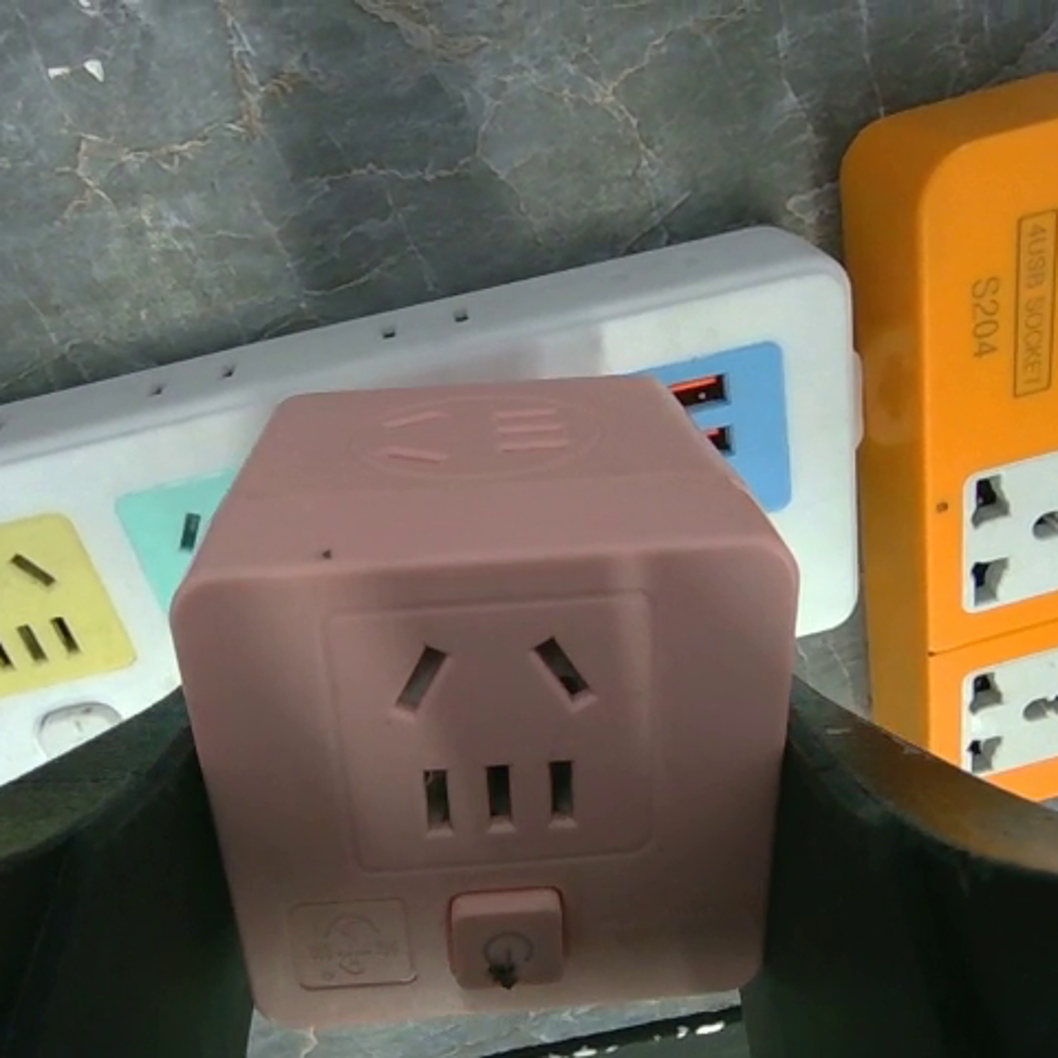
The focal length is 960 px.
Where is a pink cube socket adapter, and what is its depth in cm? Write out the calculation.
Location: (486, 600)
Opposite edges: (191, 720), (791, 673)
Size in pixels = √((791 − 191)² + (720 − 673)²) = 602 px
Real size ≈ 5.9 cm
Distance from the camera = focal length × real size ÷ size in pixels = 960 × 5.9 ÷ 602 = 9.4 cm
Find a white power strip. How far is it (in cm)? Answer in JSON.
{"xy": [732, 298], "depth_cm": 15.8}
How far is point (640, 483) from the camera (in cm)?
10.2
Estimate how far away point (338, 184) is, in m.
0.170
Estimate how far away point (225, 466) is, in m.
0.161
